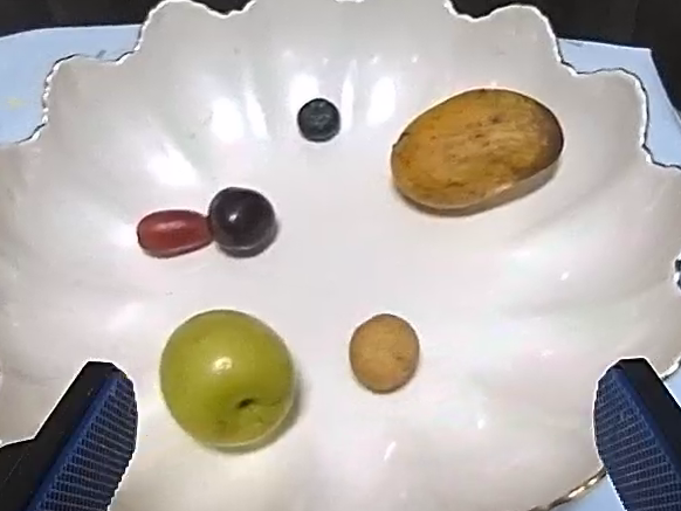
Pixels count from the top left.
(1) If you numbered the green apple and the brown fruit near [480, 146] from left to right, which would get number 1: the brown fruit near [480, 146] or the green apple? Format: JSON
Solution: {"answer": "the green apple"}
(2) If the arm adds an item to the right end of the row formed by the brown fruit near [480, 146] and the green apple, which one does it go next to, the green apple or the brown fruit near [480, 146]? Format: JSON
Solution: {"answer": "the brown fruit"}
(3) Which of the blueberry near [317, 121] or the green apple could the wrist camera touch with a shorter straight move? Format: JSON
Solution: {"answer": "the green apple"}
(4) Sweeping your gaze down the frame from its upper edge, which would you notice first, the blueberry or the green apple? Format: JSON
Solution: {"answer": "the blueberry"}
